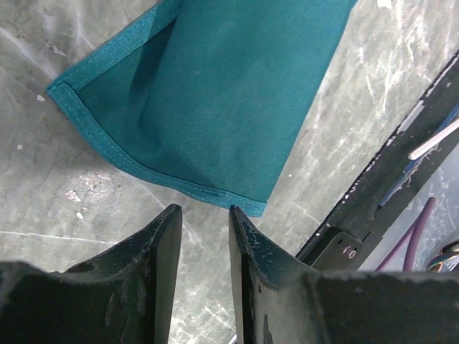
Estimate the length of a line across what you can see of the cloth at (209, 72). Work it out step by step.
Real size ≈ 9.6 cm
Edge pixels: (120, 33), (305, 115)
Size in pixels = √((305 - 120)² + (115 - 33)²) = 202 px
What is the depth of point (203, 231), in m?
0.211
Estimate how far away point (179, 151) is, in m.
0.136
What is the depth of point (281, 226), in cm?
25.5
